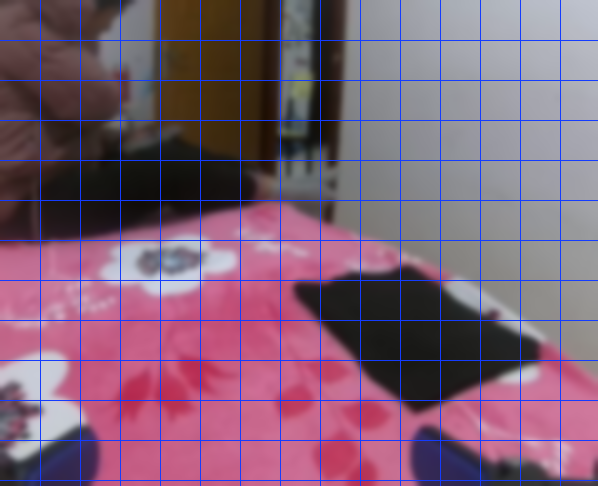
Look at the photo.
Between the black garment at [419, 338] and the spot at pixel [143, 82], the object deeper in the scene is the spot at pixel [143, 82].
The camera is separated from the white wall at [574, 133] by 1164mm.
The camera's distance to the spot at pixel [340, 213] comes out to 2164mm.
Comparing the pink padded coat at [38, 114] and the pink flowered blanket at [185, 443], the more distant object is the pink padded coat.
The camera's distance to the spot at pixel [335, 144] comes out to 2126mm.
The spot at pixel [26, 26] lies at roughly 754mm from the camera.
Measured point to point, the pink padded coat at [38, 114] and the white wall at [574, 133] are 1309mm apart.
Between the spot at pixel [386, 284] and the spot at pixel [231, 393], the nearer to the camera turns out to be the spot at pixel [231, 393].
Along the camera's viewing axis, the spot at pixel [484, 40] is 1360mm out.
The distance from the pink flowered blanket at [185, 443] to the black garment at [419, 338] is 324mm.
